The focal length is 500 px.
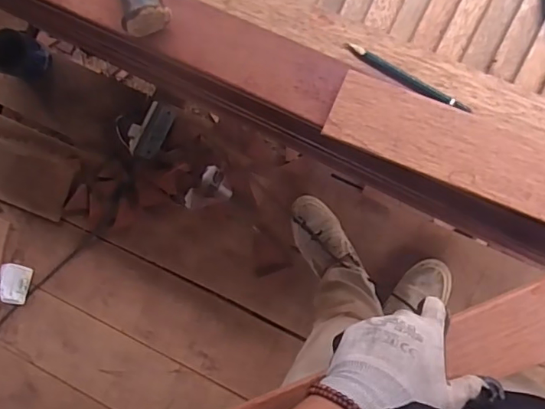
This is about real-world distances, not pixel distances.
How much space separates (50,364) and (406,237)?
941mm

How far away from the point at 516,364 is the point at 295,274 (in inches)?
31.15

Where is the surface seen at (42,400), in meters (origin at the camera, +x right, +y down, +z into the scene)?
(-0.599, 0.510, 1.257)

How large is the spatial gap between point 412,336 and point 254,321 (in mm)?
846

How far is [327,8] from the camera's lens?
504 millimetres

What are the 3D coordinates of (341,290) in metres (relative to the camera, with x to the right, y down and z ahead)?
(0.135, 0.170, 0.996)

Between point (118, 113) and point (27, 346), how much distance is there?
2.208 ft

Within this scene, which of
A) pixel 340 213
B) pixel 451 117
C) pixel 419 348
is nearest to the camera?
pixel 419 348

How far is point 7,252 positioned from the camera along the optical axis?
1277 mm

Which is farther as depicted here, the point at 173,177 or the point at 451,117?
the point at 173,177

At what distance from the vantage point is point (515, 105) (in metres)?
0.473

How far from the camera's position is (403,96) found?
1.523ft

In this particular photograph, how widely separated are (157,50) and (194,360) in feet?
2.923

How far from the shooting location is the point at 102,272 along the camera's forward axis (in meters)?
1.246

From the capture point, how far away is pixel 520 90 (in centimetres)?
47.3

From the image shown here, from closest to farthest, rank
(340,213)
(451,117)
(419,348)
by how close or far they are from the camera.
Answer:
(419,348)
(451,117)
(340,213)

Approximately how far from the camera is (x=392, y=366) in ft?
1.329

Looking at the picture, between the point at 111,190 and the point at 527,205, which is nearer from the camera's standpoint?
the point at 527,205

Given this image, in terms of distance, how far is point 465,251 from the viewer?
113.7 centimetres

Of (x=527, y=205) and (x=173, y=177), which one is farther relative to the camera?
(x=173, y=177)

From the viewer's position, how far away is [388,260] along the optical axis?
1149mm

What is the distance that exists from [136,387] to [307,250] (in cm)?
56.4

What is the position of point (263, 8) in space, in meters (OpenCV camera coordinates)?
(-0.009, -0.199, 0.506)
